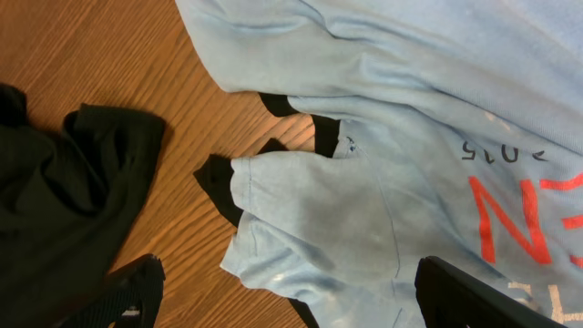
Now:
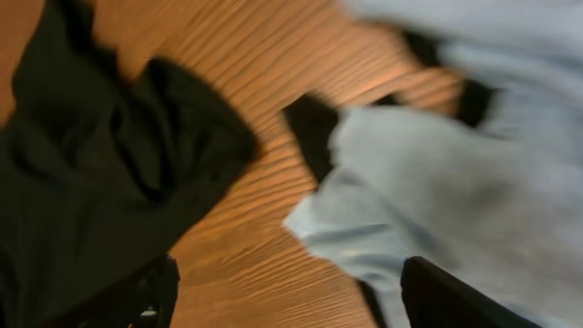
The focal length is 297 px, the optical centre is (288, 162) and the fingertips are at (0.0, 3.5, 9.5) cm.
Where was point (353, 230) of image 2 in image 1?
[273, 257]
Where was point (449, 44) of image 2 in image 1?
[285, 99]
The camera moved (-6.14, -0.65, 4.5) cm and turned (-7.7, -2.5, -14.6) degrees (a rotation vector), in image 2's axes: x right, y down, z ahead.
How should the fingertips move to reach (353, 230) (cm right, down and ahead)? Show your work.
In image 1: (273, 257)
Lens distortion: small
Without the rotation = (273, 257) rotated by (7.7, 2.5, 14.6) degrees = (268, 210)
Disparity in x = 268 - 353 = -85 px
Pixels from centre = 268 - 288 = -20 px
Depth = (focal length * move right - pixels from centre * move ahead) / disparity = (297 * (-6.14) - (-20) * 4.5) / (-85) = (-1823.58 - (-90)) / (-85) = -1733.58 / (-85) = 20.4 cm
Right of the camera = (x - centre x) * depth / focal length = (353 - 288) * 20.4 / 297 = 4.5 cm
Down from the camera = (y - centre y) * depth / focal length = (230 - 162) * 20.4 / 297 = 4.7 cm
Offset = (right, down, depth) - fingertips = (4.5, 4.7, 20.4) - (0.0, 3.5, 9.5) = (4.5, 1.2, 10.9) cm
Between the fingers? no
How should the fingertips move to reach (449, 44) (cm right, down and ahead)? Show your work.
In image 1: (285, 99)
Lens distortion: small
Without the rotation = (285, 99) rotated by (7.7, 2.5, 14.6) degrees = (320, 59)
Disparity in x = 320 - 449 = -129 px
Pixels from centre = 320 - 288 = 32 px
Depth = (focal length * move right - pixels from centre * move ahead) / disparity = (297 * (-6.14) - 32 * 4.5) / (-129) = (-1823.58 - 144) / (-129) = -1967.58 / (-129) = 15.3 cm
Right of the camera ~ 8.4 cm
Down from the camera ~ -6.2 cm
Offset = (right, down, depth) - fingertips = (8.4, -6.2, 15.3) - (0.0, 3.5, 9.5) = (8.4, -9.7, 5.8) cm
Between the fingers? no
